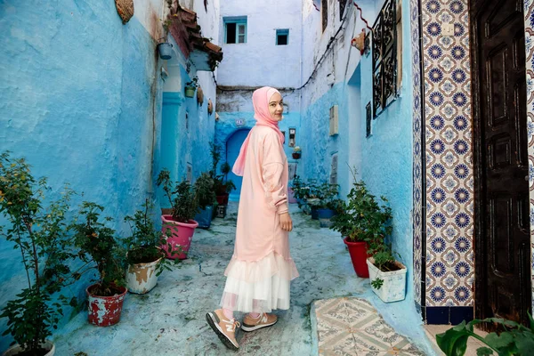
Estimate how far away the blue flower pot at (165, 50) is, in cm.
419.5
